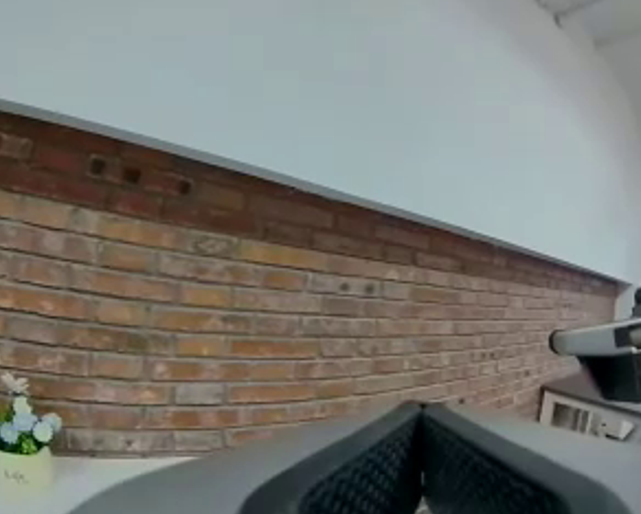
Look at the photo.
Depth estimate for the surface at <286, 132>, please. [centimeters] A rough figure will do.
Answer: 71 centimeters, roughly.
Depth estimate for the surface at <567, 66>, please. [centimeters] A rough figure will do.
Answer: 136 centimeters, roughly.
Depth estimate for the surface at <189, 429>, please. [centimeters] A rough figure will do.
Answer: 77 centimeters, roughly.
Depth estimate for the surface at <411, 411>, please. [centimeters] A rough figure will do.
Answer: 10 centimeters, roughly.
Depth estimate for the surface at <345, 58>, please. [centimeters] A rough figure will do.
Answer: 77 centimeters, roughly.
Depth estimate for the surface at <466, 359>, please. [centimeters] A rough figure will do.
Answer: 119 centimeters, roughly.
